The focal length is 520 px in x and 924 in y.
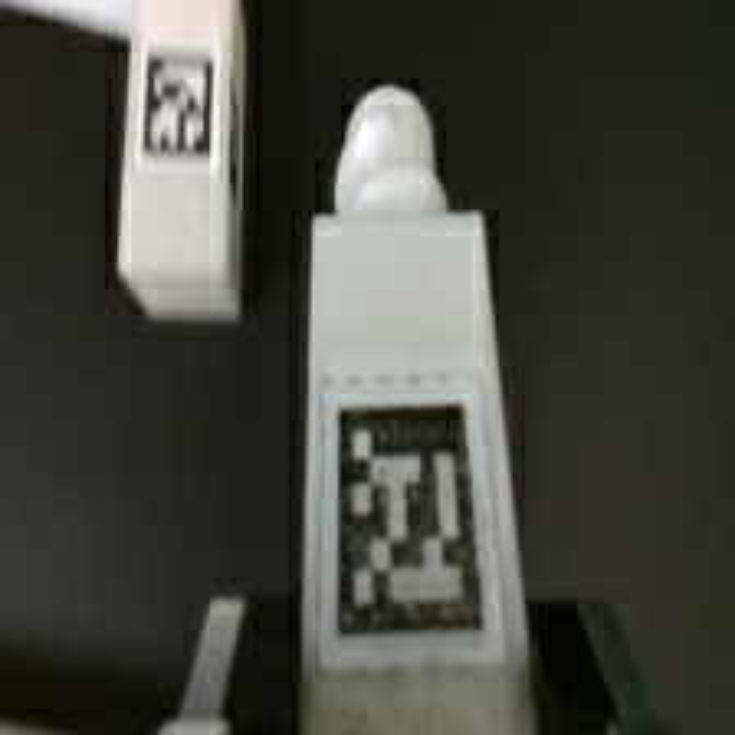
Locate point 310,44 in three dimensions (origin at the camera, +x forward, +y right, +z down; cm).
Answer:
(19.5, -2.3, -6.7)

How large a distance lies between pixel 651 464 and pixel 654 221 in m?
0.05

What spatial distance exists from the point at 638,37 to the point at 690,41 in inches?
0.93

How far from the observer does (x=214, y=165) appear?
15.5 cm

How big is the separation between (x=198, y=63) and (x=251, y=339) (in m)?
0.05

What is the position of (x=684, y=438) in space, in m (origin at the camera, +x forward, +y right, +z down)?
(0.195, 0.117, 0.016)

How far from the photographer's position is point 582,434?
0.19m

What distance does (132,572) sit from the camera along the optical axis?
167mm

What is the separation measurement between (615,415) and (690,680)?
0.06 meters

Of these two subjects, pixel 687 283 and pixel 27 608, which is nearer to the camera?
pixel 27 608

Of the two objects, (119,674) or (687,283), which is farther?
(687,283)

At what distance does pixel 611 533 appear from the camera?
18.8 centimetres

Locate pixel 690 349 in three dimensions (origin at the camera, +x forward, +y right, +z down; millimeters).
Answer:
(199, 122, -3)

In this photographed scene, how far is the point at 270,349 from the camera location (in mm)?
180

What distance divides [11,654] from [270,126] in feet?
0.42

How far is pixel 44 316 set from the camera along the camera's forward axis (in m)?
0.17

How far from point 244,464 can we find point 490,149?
0.11m

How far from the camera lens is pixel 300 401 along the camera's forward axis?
0.18 meters

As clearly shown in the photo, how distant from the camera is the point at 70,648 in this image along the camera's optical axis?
16.3 centimetres

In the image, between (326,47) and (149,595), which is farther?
(326,47)

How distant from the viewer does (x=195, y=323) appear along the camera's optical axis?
0.18 meters
